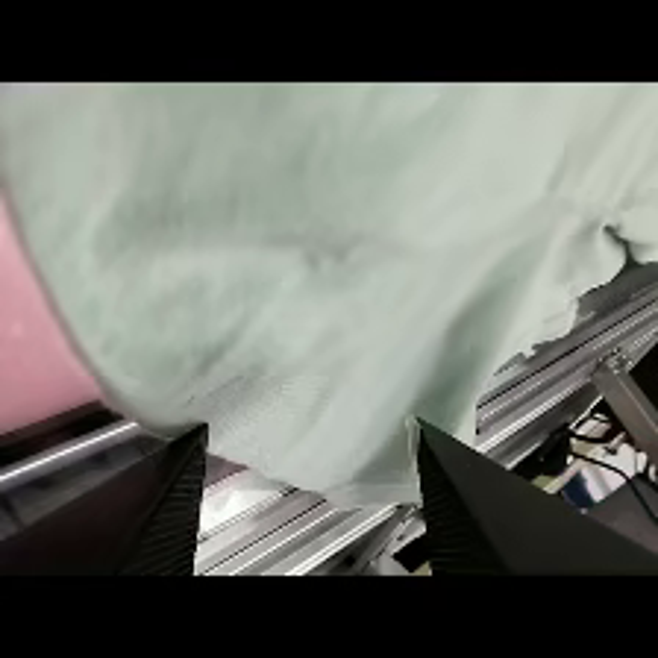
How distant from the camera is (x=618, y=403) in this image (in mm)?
477

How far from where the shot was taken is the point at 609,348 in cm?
51.1

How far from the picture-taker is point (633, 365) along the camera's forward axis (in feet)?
1.979

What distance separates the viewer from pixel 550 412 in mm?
577
